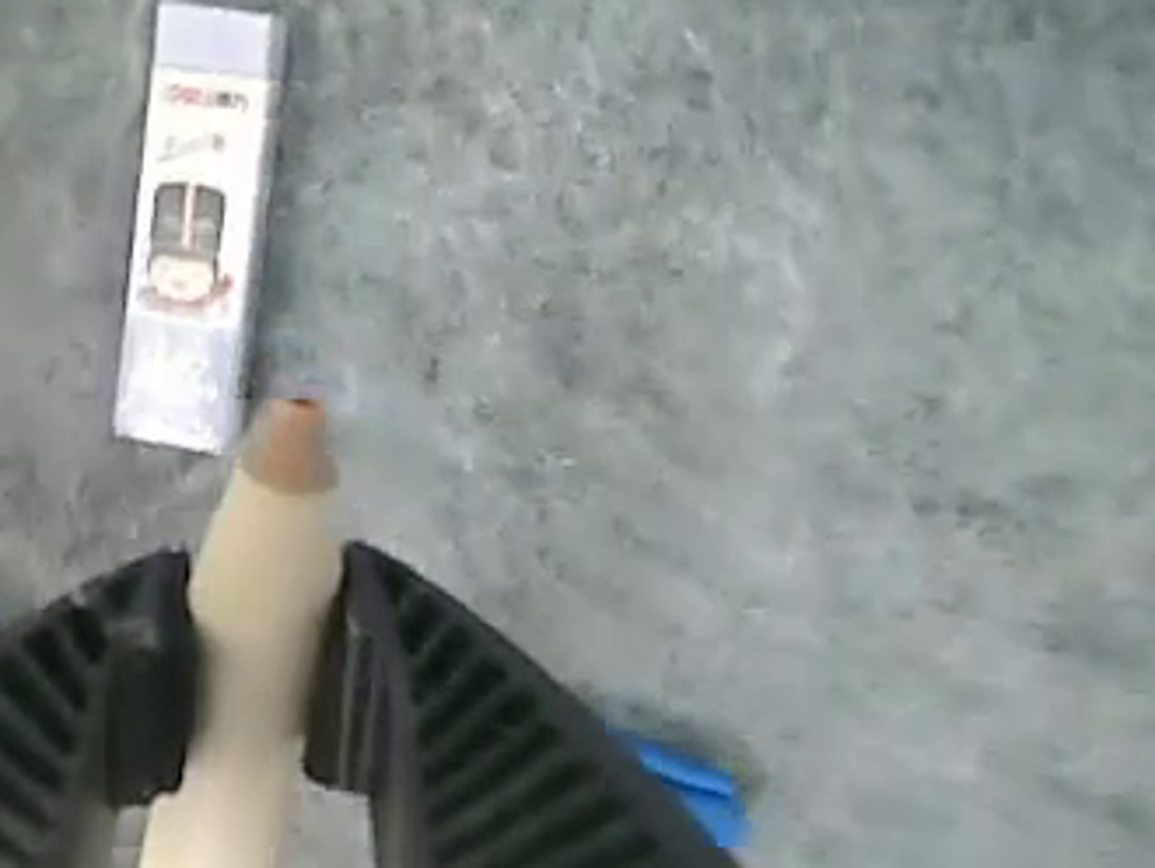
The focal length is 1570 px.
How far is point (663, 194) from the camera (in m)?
0.224
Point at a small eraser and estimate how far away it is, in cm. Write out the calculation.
Pixel: (222, 61)
Edges: (174, 445), (223, 7)
Size in pixels = √((223 - 174)² + (445 - 7)²) = 441 px
Actual size ≈ 6.1 cm
Distance = focal length · actual size / size in pixels = 1570 · 6.1 / 441 = 21.7 cm
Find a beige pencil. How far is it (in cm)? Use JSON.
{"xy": [267, 568], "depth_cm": 12.7}
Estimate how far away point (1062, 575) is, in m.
0.228
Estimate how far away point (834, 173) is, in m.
0.221
